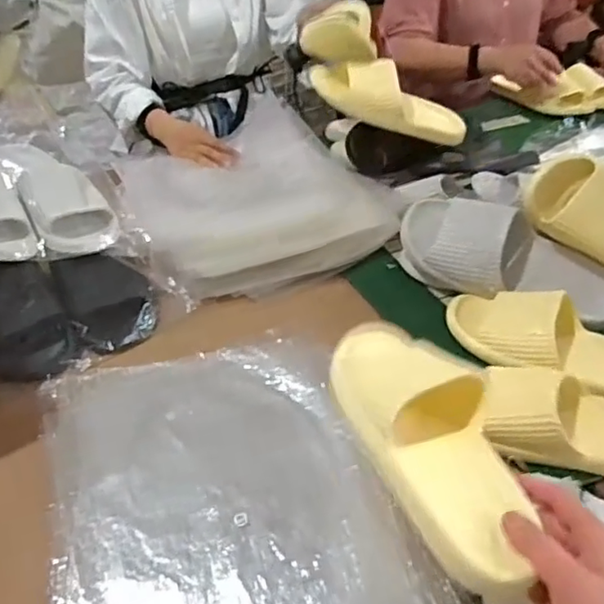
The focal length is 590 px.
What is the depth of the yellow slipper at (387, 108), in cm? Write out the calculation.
Edge pixels: (308, 74), (464, 122)
Real size across the line of sight ≈ 25.4 cm
Size in pixels = sqrt((464 - 308)^2 + (122 - 74)^2) = 163 px
Depth = focal length * real size / size in pixels = 590 * 25.4 / 163 = 91.9 cm
